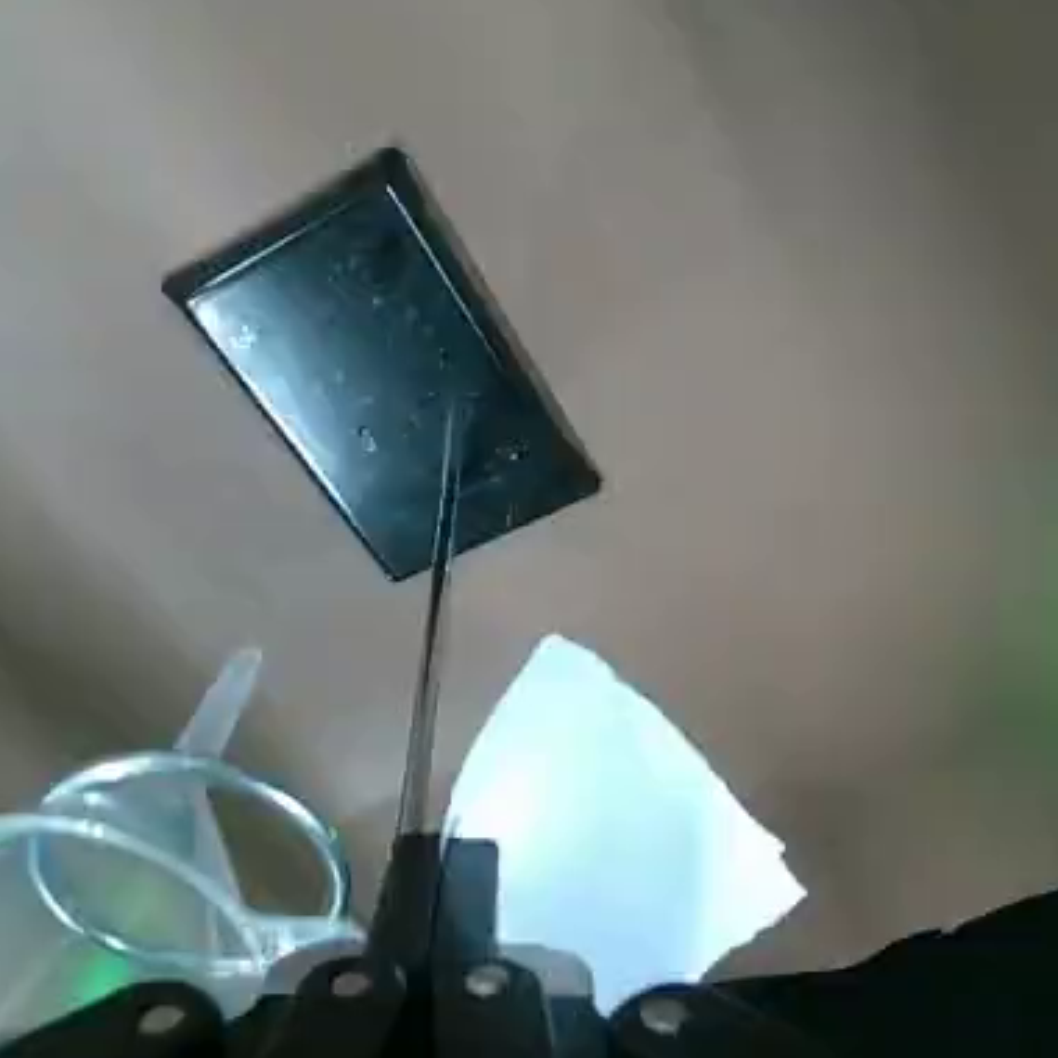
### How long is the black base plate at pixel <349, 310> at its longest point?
That's around 20.1 cm.

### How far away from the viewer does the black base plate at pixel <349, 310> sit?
51.8 cm.

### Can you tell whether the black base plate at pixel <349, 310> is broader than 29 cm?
no

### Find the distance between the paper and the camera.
17.1 cm from the camera.

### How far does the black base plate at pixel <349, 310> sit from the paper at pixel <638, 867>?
Estimated: 39.1 cm.

